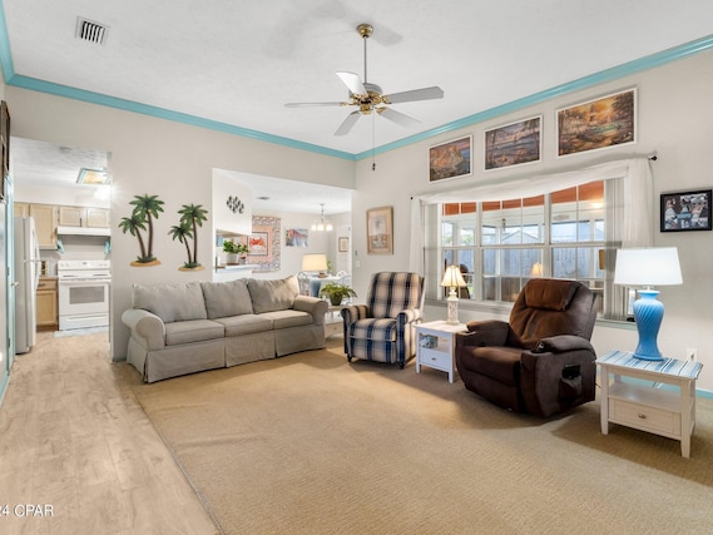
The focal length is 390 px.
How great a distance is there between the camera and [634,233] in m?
3.34

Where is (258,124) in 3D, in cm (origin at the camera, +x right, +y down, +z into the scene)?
(-125, -183, 498)

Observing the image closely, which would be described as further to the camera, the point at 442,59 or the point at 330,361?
the point at 330,361

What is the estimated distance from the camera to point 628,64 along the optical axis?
11.1 feet

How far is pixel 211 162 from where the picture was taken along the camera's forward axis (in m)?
4.94

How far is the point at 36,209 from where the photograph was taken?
6594mm

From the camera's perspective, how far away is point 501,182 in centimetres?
446

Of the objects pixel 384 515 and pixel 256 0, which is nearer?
pixel 384 515

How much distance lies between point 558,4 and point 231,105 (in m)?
3.30

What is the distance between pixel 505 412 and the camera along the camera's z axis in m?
2.85

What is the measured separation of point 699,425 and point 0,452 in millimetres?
4471

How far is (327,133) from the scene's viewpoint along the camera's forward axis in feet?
17.5

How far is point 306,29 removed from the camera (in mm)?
2925

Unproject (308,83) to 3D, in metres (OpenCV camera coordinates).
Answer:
(-0.46, -1.81, 3.80)

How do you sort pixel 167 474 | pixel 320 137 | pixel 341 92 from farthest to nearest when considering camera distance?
pixel 320 137 > pixel 341 92 > pixel 167 474

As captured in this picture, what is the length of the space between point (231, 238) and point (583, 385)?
6905 mm

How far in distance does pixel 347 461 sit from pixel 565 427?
153 centimetres

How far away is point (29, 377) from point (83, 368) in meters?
0.43

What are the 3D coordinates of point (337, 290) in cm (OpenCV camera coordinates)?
(-25, 31, 527)

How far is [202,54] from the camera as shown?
3285mm

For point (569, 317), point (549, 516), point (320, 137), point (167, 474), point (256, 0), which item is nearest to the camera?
point (549, 516)

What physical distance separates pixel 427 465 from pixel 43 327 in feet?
22.9

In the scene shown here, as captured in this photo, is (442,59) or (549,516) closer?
(549,516)
